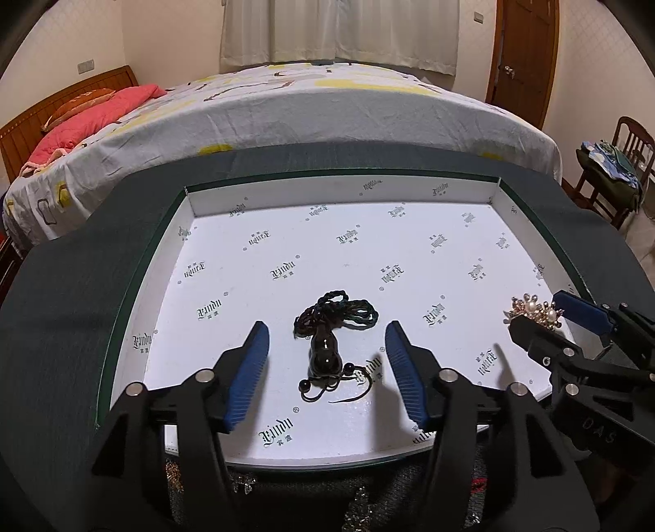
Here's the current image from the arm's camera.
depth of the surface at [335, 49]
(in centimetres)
121.7
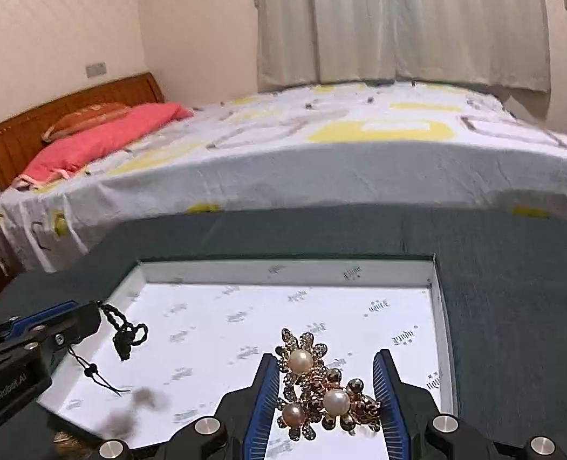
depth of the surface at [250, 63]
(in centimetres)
187.6
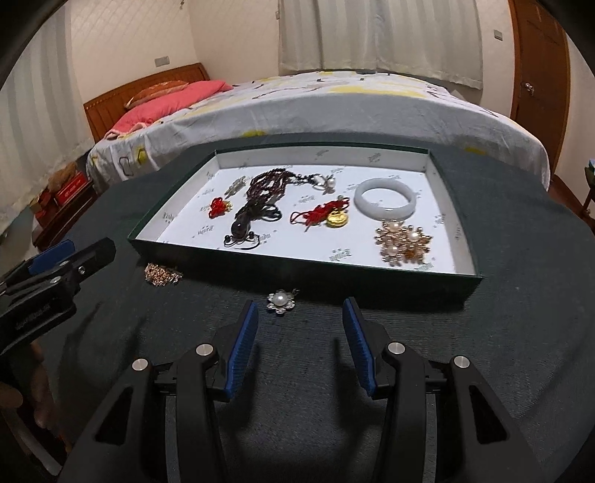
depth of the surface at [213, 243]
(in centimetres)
21.9
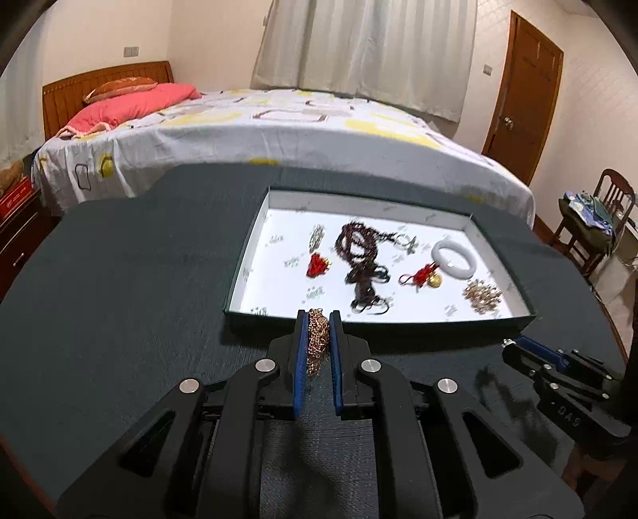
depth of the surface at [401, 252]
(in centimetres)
30.0
